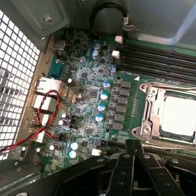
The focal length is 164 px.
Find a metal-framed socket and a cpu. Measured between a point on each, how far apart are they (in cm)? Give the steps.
Metal-framed socket: pixel (147, 118), depth ≈ 19.3 cm
Cpu: pixel (179, 116), depth ≈ 19.2 cm
Difference in the image plane ≈ 3.7 cm
Depth difference = 19.3 − 19.2 = 0.1 cm
Straight-line distance = √(difference in the image plane² + depth difference²) = √(3.7² + 0.1²) = 3.7 cm
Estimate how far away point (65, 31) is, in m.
0.217
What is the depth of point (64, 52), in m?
0.191
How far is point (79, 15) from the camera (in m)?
0.189
